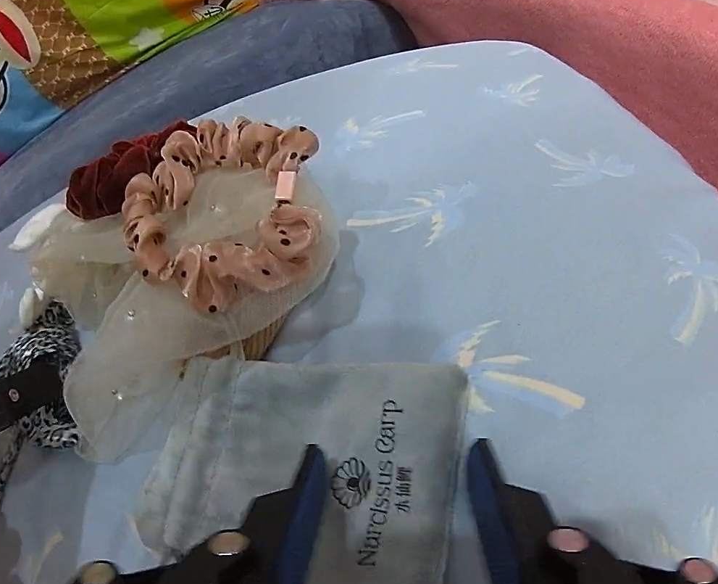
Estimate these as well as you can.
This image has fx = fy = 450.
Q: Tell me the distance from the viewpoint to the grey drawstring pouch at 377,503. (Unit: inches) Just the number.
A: 4.5
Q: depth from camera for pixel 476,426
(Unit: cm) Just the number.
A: 12.4
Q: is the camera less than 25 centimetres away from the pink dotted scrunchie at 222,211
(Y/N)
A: Y
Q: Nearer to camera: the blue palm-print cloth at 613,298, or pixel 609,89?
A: blue palm-print cloth at 613,298
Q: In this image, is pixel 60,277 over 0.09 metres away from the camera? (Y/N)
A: Y
